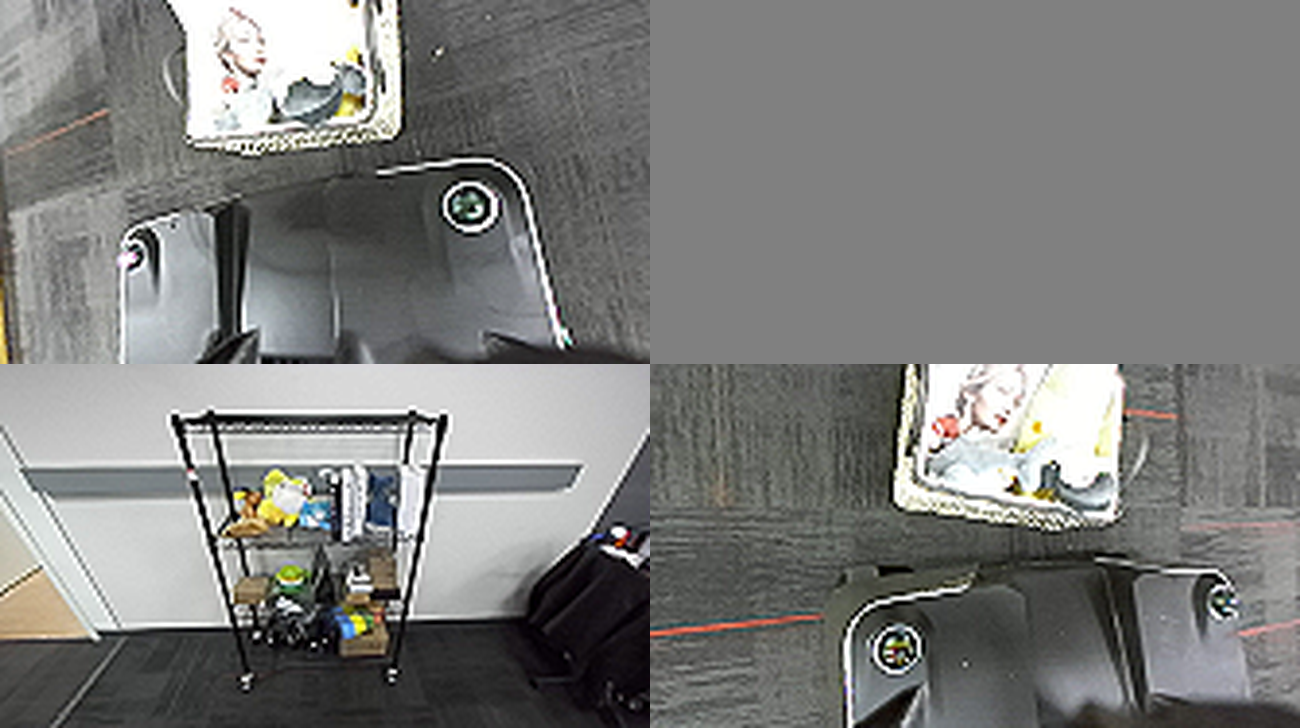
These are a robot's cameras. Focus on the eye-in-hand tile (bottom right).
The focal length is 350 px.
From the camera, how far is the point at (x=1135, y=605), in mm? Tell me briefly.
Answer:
It's about 524 mm away.
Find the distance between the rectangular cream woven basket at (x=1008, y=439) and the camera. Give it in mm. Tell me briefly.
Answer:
The rectangular cream woven basket at (x=1008, y=439) sits about 628 mm away.
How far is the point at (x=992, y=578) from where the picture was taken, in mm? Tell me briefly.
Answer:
I'd say 485 mm.
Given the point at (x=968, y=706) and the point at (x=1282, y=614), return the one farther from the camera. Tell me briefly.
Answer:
The point at (x=1282, y=614), it's more distant.
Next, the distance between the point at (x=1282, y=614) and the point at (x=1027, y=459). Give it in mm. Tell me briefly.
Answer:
1131 mm
